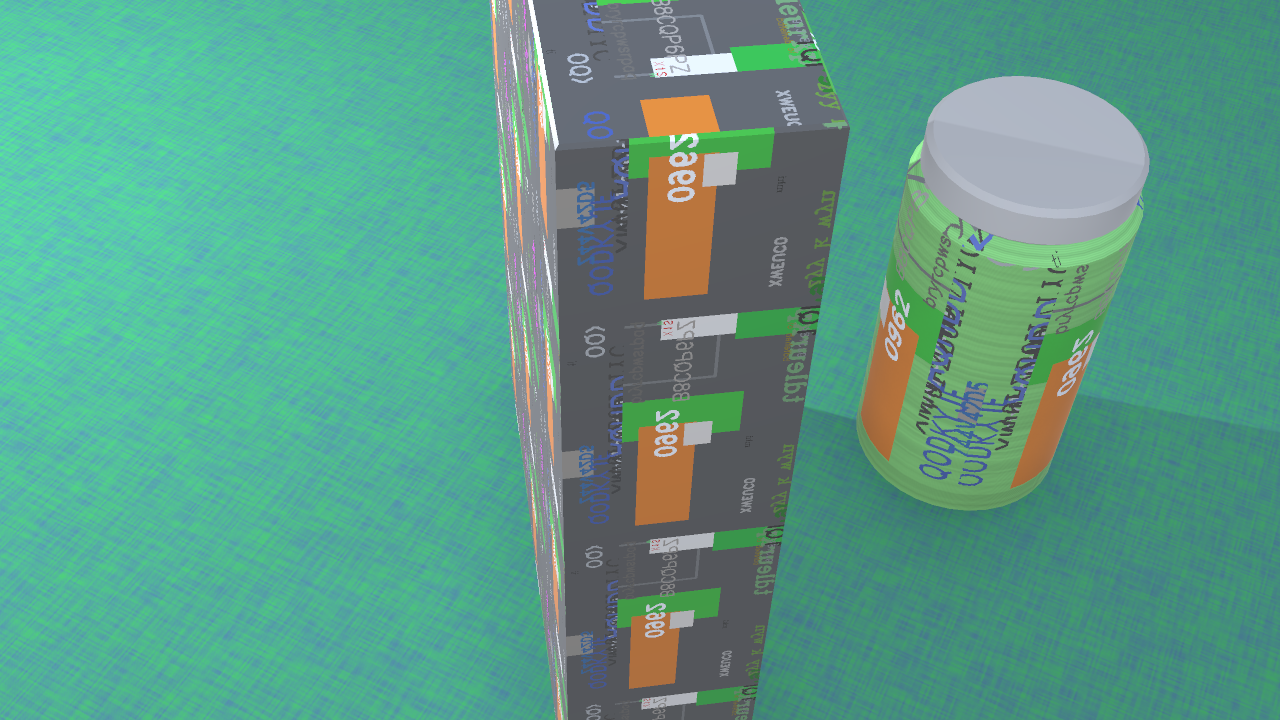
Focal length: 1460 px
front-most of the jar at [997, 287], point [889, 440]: The jar at [997, 287]
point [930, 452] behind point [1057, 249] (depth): 7.6 centimeters
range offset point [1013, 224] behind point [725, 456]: 11.7 centimeters
